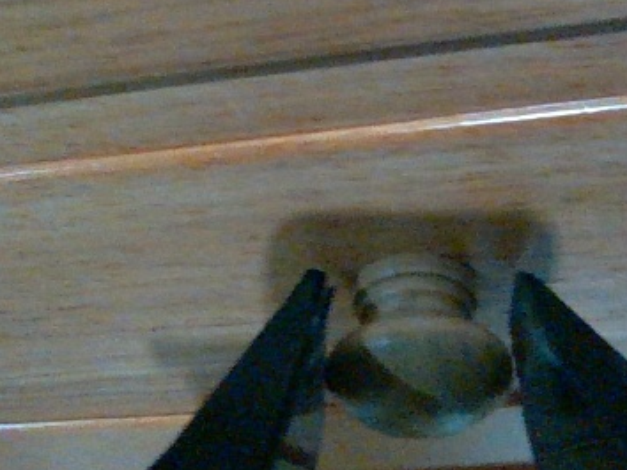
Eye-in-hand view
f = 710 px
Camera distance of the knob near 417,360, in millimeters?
It's roughly 88 millimeters from the lens.
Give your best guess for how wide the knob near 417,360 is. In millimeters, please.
Probably around 22 millimeters.
